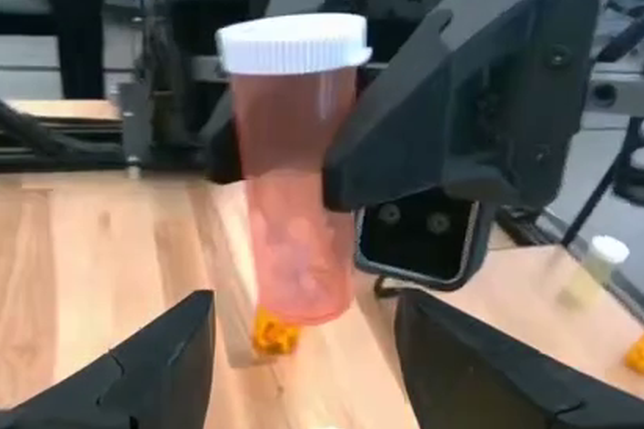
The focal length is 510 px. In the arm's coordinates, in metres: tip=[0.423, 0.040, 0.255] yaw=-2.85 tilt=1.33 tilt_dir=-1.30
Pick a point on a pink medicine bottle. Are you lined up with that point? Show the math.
Pink medicine bottle: at (298, 176)
Where the gripper would land if lowered straight down: (310, 311)
Offset right in the picture ≈ -0.007 m
Offset up in the picture ≈ 0.004 m
Picture right, in the arm's axes = (cos(yaw), sin(yaw)) = (cos(-2.85), sin(-2.85)) = (-0.958, -0.287)
Picture up, in the arm's axes = (-sin(yaw), cos(yaw)) = (0.287, -0.958)
Move = offset right · picture right + offset up · picture up = -0.007 · (-0.958, -0.287) + 0.004 · (0.287, -0.958) = (0.008, -0.002) m
Goal = tip + move = (0.423, 0.040) + (0.008, -0.002) = (0.431, 0.038) m
Distance to move = √(0.008² + (-0.002)²) = 0.008 m
Lined up (within 0.02 m)? 0.008 < 0.02, so yes
